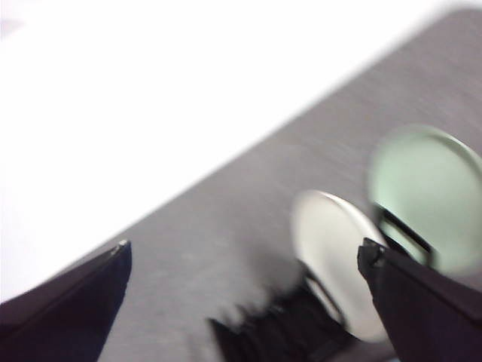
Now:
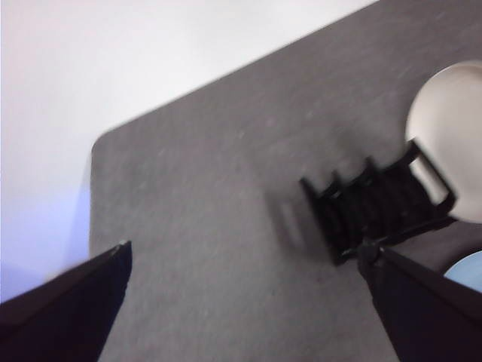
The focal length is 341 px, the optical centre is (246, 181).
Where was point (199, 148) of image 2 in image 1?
hidden
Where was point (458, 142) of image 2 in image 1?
[339, 259]
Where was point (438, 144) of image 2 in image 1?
[323, 261]
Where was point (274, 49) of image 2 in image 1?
[190, 186]
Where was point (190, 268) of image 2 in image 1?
out of view
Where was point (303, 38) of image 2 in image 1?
[215, 173]
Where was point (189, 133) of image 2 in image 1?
hidden
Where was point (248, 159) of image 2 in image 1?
[171, 299]
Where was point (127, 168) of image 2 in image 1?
hidden
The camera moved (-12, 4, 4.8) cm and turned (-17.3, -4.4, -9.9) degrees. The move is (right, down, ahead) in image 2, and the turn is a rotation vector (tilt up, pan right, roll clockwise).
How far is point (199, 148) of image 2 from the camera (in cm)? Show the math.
Same point in image 1: hidden, so can't triangulate
Estimated depth ≈ 74.0 cm
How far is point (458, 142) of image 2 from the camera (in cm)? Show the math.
Same point in image 1: (339, 259)
Lens distortion: small
With the camera's turn undone = (339, 259) rotated by (17.3, 4.4, 9.9) degrees = (359, 173)
Disparity in x = 359 − 458 = -99 px
Pixels from centre = 359 − 246 = 113 px
Depth = (focal length × move right − pixels from centre × move ahead) / disparity = (341 × (-12) − 113 × 4.8) / (-99) = (-4092 − 542.4) / (-99) = -4634.4 / (-99) = 46.8 cm
